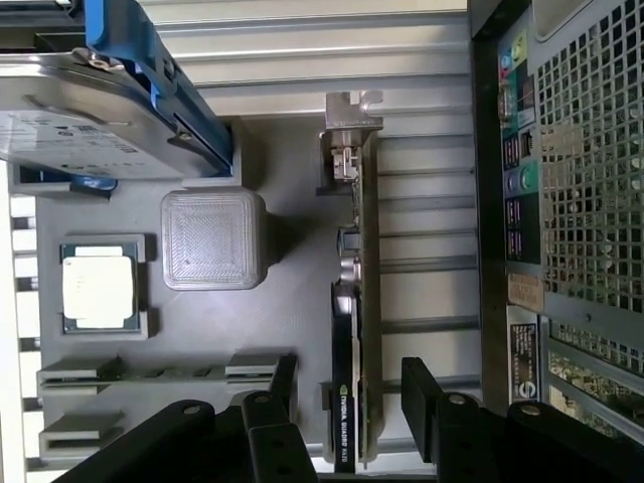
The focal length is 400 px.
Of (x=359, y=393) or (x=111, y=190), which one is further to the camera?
(x=111, y=190)

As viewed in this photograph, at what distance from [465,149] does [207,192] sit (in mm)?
194

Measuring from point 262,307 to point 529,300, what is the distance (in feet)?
0.506

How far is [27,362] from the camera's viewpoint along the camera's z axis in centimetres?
25.7

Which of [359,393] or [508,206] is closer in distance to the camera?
[359,393]

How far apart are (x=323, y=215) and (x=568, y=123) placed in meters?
0.136

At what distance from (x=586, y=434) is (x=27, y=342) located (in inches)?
11.94

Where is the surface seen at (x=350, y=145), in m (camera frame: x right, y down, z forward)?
(0.012, -0.042, 0.166)

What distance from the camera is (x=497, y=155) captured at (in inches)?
9.22

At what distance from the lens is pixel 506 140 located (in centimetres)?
22.8

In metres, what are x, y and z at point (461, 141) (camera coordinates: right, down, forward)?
(0.089, -0.067, 0.254)

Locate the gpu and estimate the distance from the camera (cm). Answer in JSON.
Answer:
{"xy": [354, 283], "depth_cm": 18.0}

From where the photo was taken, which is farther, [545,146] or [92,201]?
[92,201]

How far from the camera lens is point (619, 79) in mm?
142

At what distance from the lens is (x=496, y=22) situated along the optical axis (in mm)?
216

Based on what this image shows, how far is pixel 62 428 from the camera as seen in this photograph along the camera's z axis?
0.233 meters

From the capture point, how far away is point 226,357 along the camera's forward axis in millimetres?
252

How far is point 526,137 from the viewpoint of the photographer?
207mm
